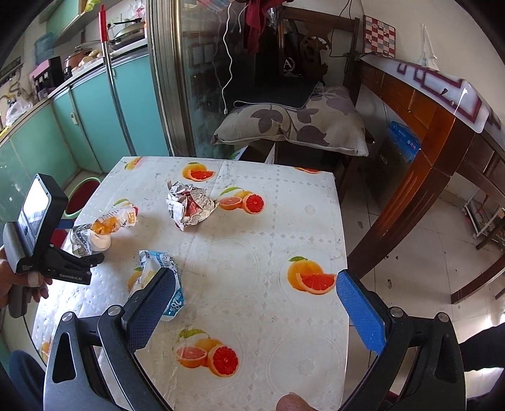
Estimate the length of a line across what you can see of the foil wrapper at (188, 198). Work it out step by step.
True size ≈ 5.9 cm
Edge pixels: (171, 217), (199, 187)
Apparent size = √((199 − 171)² + (217 − 187)²) = 41 px
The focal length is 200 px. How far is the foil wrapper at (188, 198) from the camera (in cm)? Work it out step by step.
Depth = focal length × true size ÷ apparent size = 200 × 5.9 ÷ 41 = 28.8 cm
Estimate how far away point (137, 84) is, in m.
0.547
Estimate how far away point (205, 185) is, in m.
0.364
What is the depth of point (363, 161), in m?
1.106
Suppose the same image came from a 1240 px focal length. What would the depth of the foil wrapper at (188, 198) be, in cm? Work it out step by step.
Depth = focal length × true size ÷ apparent size = 1240 × 5.9 ÷ 41 = 178.4 cm
